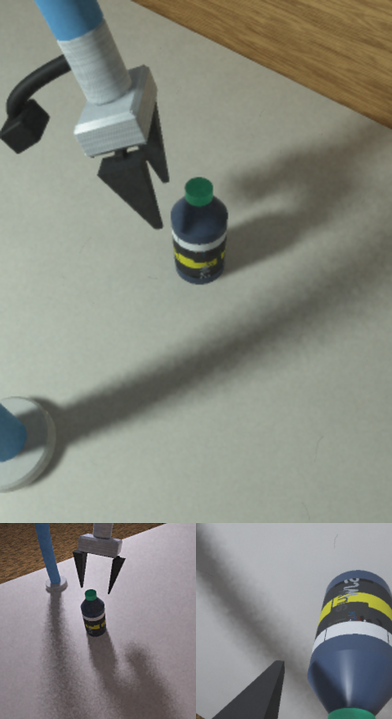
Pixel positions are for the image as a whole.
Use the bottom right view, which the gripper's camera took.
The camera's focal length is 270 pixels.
nearer the camera, the point at (245, 654) or the point at (368, 649) - The point at (368, 649)
how much farther the point at (378, 716) is than the point at (361, 659) - 22cm
estimated depth of the bottle at (355, 657) - 16cm
the point at (290, 676) to the bottle at (355, 657) straight line - 21cm
